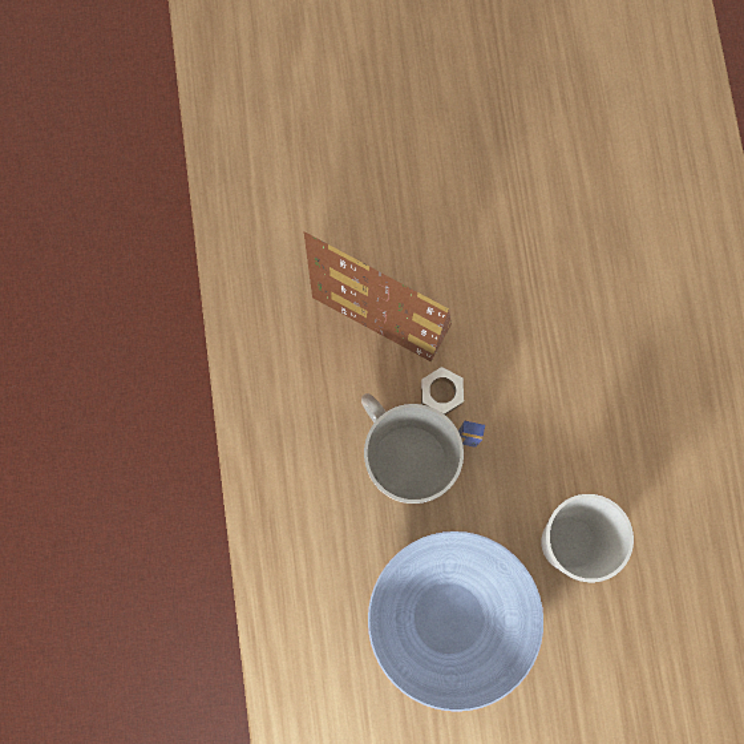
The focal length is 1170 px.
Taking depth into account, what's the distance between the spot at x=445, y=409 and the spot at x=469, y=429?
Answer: Approximately 49 millimeters
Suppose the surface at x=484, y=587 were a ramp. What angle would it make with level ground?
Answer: Approximately 47°
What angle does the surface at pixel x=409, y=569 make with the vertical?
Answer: Approximately 34°
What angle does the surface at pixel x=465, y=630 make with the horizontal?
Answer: Approximately 0°
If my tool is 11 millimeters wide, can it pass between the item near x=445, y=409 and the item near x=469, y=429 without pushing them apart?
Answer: Yes
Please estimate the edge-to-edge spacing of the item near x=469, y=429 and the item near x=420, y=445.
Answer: Approximately 6 millimeters
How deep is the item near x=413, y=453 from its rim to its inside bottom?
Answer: Approximately 74 millimeters
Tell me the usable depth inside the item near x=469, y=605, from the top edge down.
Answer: Approximately 74 millimeters
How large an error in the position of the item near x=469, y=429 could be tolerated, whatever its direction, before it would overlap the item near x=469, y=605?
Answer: Approximately 86 millimeters
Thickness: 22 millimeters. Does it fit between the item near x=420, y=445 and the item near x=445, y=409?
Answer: No
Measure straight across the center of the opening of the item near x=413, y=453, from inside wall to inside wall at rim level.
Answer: Approximately 81 millimeters
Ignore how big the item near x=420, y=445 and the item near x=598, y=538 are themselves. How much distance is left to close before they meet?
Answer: Approximately 86 millimeters
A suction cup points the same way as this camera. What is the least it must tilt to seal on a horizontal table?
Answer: Approximately 11°
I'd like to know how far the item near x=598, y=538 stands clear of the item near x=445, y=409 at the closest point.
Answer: Approximately 133 millimeters
